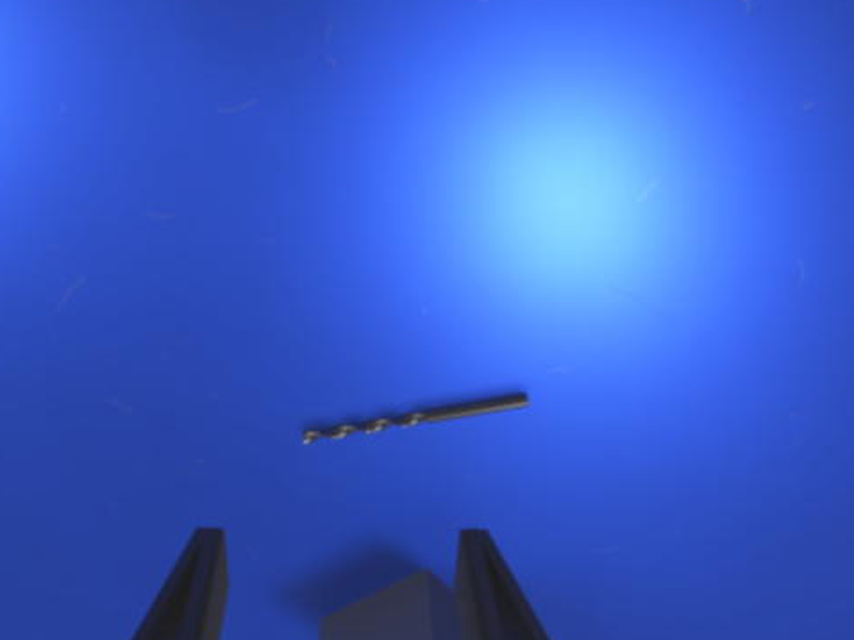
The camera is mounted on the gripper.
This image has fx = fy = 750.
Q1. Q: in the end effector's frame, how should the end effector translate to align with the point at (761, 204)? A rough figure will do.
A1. Just 103 millimetres to the right and 18 millimetres up.

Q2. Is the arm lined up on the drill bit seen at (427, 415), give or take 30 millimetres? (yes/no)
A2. no

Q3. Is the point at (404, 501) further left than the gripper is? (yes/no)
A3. no

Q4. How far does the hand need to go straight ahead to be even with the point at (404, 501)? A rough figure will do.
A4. 113 millimetres.

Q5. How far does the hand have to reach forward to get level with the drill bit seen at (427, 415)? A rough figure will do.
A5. 105 millimetres in the pointing direction.

